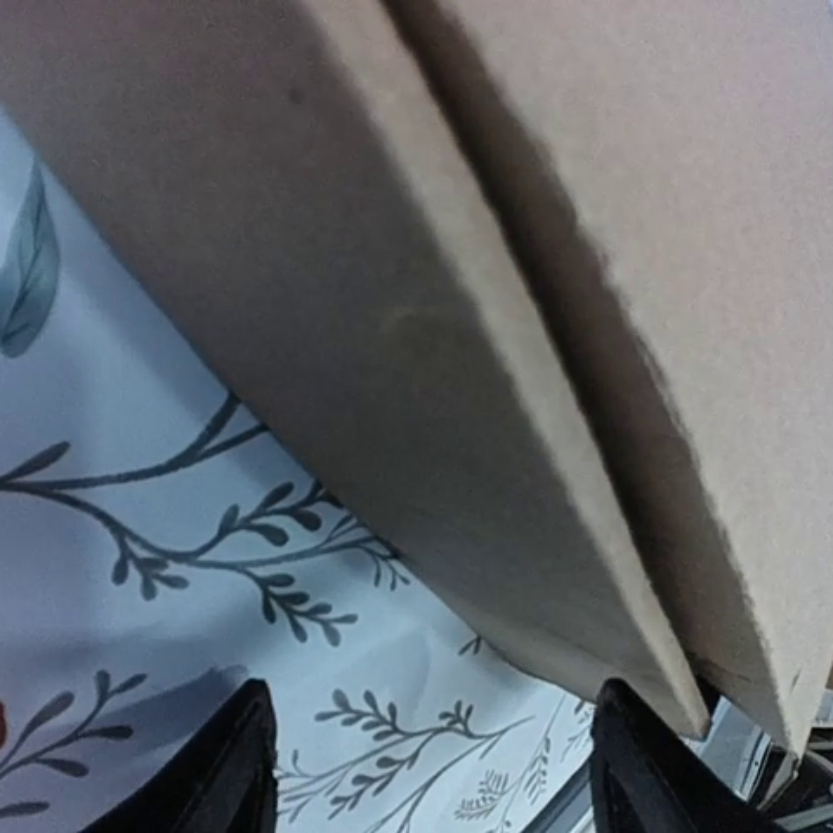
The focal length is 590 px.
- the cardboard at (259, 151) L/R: left
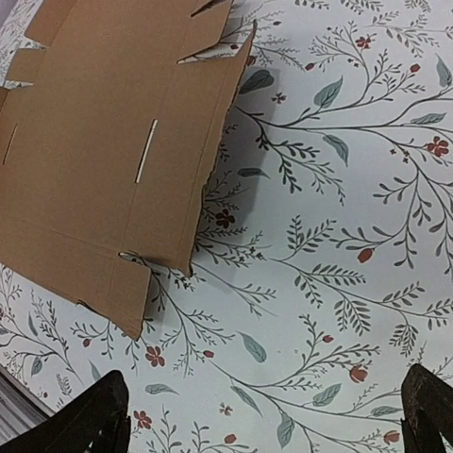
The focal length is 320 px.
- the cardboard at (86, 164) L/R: left
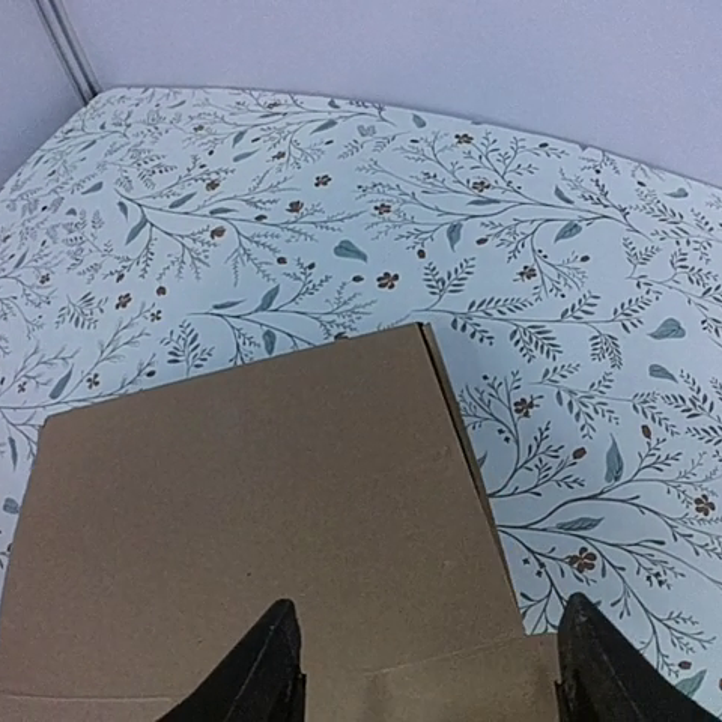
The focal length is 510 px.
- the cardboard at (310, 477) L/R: left
